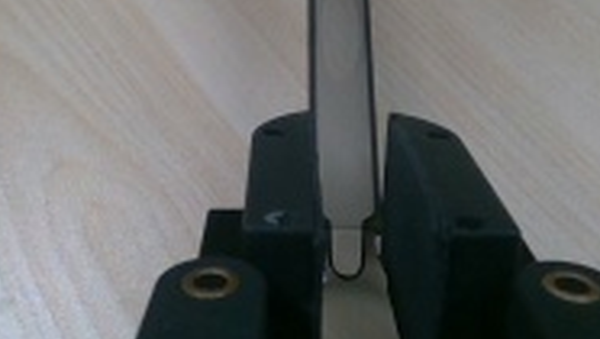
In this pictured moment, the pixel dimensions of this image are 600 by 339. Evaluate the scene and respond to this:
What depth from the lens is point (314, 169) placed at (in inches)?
3.50

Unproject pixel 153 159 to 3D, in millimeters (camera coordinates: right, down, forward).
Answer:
(-32, -2, 153)

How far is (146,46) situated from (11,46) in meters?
0.03

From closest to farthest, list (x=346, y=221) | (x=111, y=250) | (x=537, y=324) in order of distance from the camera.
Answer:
(x=537, y=324), (x=346, y=221), (x=111, y=250)

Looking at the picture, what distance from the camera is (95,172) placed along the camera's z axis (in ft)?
0.50

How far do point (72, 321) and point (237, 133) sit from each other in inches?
2.01

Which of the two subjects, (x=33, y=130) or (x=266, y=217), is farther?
(x=33, y=130)

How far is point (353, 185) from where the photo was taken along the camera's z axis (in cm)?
10.6

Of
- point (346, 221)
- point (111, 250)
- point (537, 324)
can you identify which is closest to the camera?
point (537, 324)

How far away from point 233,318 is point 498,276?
0.03 metres

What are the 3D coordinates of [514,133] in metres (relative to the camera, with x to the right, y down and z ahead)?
(0.046, -0.008, 0.152)

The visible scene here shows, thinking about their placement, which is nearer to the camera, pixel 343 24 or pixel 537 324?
pixel 537 324

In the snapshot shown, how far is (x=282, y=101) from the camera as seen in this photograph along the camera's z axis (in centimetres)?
15.8

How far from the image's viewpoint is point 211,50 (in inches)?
6.49

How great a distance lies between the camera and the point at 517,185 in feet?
0.48

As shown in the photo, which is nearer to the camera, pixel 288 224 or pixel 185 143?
pixel 288 224

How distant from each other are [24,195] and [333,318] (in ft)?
0.24

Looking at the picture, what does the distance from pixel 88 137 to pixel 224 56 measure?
3.6 centimetres

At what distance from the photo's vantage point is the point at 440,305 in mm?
76

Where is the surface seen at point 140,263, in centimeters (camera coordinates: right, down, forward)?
(-3.2, 1.9, 14.2)

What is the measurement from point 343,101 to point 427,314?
0.138 ft

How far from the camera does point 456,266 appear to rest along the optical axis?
0.07 m

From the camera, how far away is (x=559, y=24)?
0.16 meters
